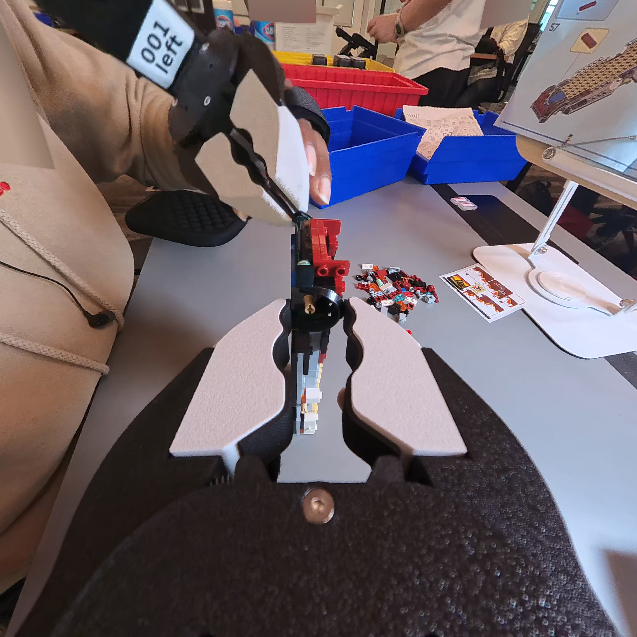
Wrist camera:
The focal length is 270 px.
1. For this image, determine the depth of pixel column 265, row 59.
5.8 inches
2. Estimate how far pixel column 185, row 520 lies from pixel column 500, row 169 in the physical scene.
33.4 inches
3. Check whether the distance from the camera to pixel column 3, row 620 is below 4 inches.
No
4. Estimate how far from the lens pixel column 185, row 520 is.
1.9 inches
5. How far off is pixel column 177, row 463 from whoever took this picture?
2.4 inches
